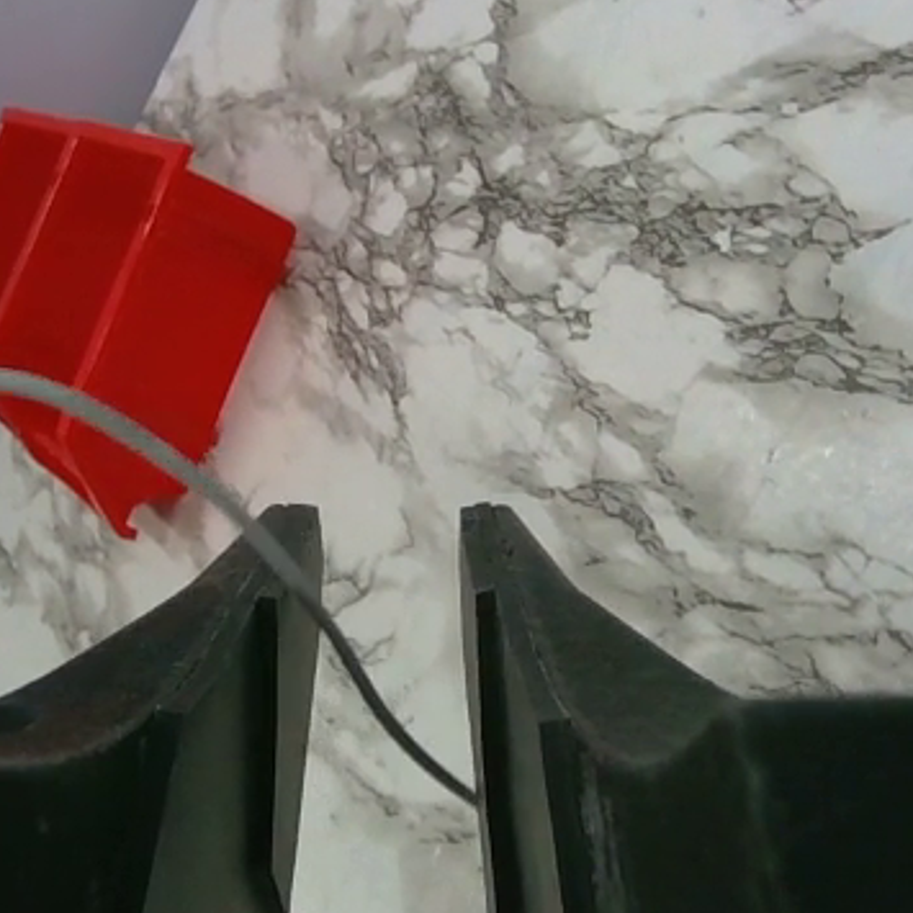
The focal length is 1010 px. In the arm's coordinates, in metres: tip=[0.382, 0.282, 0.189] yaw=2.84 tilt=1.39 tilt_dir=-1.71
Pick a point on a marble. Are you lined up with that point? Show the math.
Marble: at (752, 145)
Going straight down, the gripper lands at: (842, 683)
Offset right in the picture ≈ 0.005 m (as if seen from straight overhead; perspective puts the point's pixel left of the landing spot)
Offset up in the picture ≈ 0.172 m
Picture right, in the arm's axes = (cos(yaw), sin(yaw)) = (cos(2.84), sin(2.84)) = (-0.955, 0.297)
Picture up, in the arm's axes = (-sin(yaw), cos(yaw)) = (-0.297, -0.955)
Move = offset right × picture right + offset up × picture up = 0.005 × (-0.955, 0.297) + 0.172 × (-0.297, -0.955) = (-0.056, -0.163) m
Goal = tip + move = (0.382, 0.282) + (-0.056, -0.163) = (0.326, 0.119) m
Distance to move = √((-0.056)² + (-0.163)²) = 0.172 m
Lined up (within 0.02 m)? 0.172 ≥ 0.02, so no
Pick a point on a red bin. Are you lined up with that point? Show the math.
Red bin: at (83, 209)
Going straight down, the gripper lands at: (842, 683)
Offset right in the picture ≈ -0.322 m
Offset up in the picture ≈ 0.275 m
Picture right, in the arm's axes = (cos(yaw), sin(yaw)) = (cos(2.84), sin(2.84)) = (-0.955, 0.297)
Picture up, in the arm's axes = (-sin(yaw), cos(yaw)) = (-0.297, -0.955)
Move = offset right × picture right + offset up × picture up = -0.322 × (-0.955, 0.297) + 0.275 × (-0.297, -0.955) = (0.226, -0.358) m
Goal = tip + move = (0.382, 0.282) + (0.226, -0.358) = (0.608, -0.076) m
Distance to move = √(0.226² + (-0.358)²) = 0.423 m
Lined up (within 0.02 m)? 0.423 ≥ 0.02, so no
